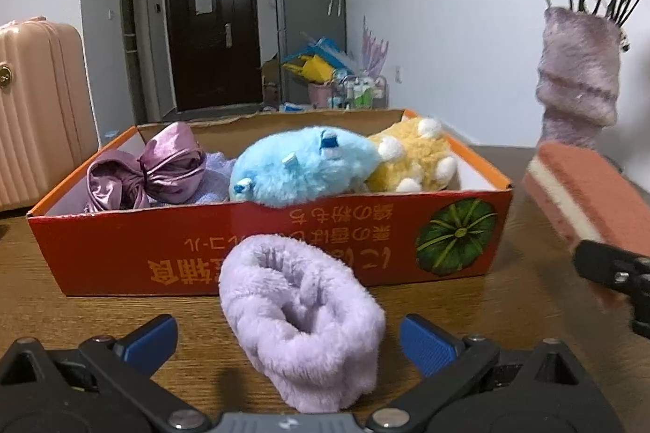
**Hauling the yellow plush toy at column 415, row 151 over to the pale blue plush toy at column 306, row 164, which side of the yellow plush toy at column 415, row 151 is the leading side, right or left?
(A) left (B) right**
(A)

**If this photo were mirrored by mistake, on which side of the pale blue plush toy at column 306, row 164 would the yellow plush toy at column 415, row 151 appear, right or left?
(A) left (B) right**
(A)

